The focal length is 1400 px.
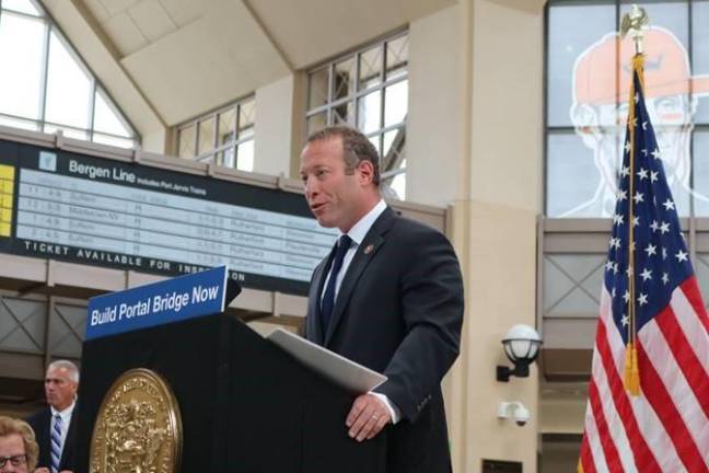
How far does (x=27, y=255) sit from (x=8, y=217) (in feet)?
1.34

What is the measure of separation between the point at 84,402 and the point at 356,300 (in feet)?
2.40

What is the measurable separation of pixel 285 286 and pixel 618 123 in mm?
4751

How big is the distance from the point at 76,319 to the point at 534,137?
5.91 metres

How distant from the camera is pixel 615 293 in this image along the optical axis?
10.1 metres

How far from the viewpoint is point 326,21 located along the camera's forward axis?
1777 cm

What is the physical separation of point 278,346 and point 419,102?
13554 mm

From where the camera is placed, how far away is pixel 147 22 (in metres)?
20.0

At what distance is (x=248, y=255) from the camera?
14695 millimetres

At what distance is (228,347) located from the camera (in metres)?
3.04

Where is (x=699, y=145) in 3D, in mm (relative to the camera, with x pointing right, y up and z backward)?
(4106, 1087, -16594)

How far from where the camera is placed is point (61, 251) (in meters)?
13.6

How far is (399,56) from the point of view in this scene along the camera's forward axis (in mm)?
17250

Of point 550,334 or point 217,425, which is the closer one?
point 217,425

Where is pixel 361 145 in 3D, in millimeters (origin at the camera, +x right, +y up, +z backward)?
(19, 239, -3656)

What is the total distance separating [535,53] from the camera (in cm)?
1616

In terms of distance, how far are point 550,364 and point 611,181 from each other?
2.42 metres

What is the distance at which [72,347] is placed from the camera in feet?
54.8

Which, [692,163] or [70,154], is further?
[692,163]

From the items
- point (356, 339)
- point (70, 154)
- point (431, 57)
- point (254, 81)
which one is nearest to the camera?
point (356, 339)

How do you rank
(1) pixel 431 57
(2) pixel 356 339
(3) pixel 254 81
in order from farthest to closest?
(3) pixel 254 81 > (1) pixel 431 57 > (2) pixel 356 339

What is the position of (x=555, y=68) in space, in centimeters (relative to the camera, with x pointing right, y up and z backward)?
(246, 205, -1706)
